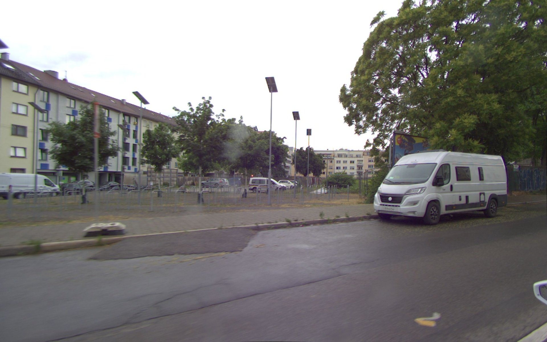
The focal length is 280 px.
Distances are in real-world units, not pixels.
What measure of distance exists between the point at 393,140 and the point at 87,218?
14478mm

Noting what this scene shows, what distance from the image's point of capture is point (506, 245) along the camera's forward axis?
6287 mm

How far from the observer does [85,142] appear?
56.5ft

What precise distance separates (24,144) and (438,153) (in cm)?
4904

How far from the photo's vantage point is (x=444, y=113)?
14.4 metres

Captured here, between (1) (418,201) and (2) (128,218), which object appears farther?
(2) (128,218)

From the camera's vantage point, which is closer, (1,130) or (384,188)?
(384,188)

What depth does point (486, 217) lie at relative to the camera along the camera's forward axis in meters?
10.4

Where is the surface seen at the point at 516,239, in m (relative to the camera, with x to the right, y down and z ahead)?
(5.92, 1.57, 6.90)

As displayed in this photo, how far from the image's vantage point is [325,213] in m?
10.4

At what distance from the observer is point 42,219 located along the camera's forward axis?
10.1m

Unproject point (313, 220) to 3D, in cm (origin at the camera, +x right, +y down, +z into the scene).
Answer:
(128, 152, 938)

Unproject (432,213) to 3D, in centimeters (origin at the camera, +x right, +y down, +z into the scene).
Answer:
(525, 129, 937)

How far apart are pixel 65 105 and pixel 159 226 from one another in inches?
1866

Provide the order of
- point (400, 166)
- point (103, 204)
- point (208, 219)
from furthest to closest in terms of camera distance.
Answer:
point (103, 204), point (400, 166), point (208, 219)

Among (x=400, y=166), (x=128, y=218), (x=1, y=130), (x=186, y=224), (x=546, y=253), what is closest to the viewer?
(x=546, y=253)

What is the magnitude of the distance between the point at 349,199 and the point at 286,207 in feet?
21.0

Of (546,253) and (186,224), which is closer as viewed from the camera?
(546,253)

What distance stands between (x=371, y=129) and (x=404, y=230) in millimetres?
10626

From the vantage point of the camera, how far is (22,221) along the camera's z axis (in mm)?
9548

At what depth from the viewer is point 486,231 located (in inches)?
309

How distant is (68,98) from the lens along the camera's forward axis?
144 ft

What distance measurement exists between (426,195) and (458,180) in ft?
6.57
